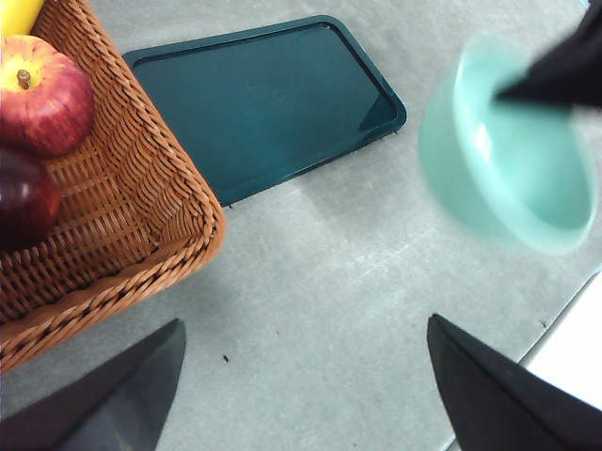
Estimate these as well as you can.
Prompt: How much approach distance remains between the fingertips and the tray at (264, 104)?
[A] 17 cm
[B] 32 cm
Response: [B] 32 cm

Prompt: side-to-side offset of the apple at (42, 94) from fingertips
[A] 16 cm right
[B] 16 cm left
Response: [B] 16 cm left

Prompt: How far above or below the gripper's pointing line is the apple at (42, 94) in the wrist camera image?
[A] 6 cm down
[B] 6 cm up
Response: [B] 6 cm up

Prompt: Give the end-effector-frame move to the plum at (23, 197), all three parts.
[A] 16 cm right, 0 cm up, 12 cm forward
[B] 16 cm left, 0 cm up, 12 cm forward
Response: [B] 16 cm left, 0 cm up, 12 cm forward

Prompt: From the jaws, how far left or right is the tray at (264, 104)?
[A] 4 cm right
[B] 4 cm left
Response: [B] 4 cm left

Prompt: Should the end effector go left or right so it's aligned with the basket at (123, 211)?
[A] right
[B] left
Response: [B] left

